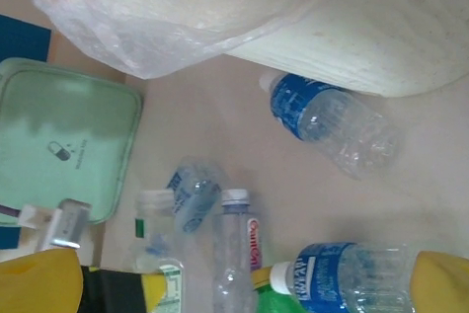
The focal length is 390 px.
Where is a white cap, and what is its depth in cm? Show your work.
Location: (278, 271)
Edges: (279, 292), (280, 262)
Apparent span = √((280 - 279)² + (292 - 262)²) = 30 px
Actual span ≈ 2.7 cm
Depth = focal length · actual span / apparent span = 390 · 2.7 / 30 = 35.1 cm
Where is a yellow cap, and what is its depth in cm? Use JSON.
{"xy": [259, 275], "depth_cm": 39.4}
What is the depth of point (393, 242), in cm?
34.5
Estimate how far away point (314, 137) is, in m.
0.359
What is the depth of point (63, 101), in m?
0.601
